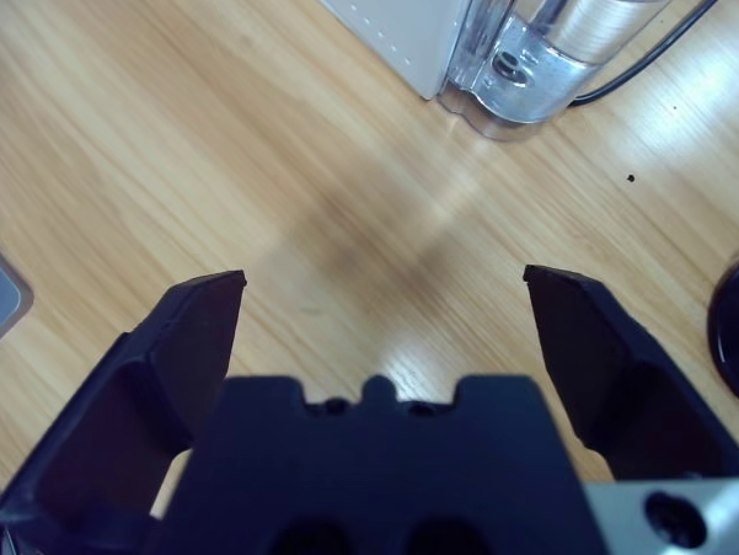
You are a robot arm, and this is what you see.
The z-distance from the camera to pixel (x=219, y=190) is 24 centimeters.
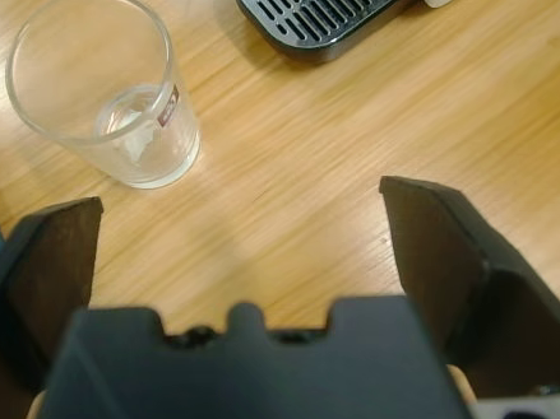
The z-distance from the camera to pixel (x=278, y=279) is 22 centimeters.
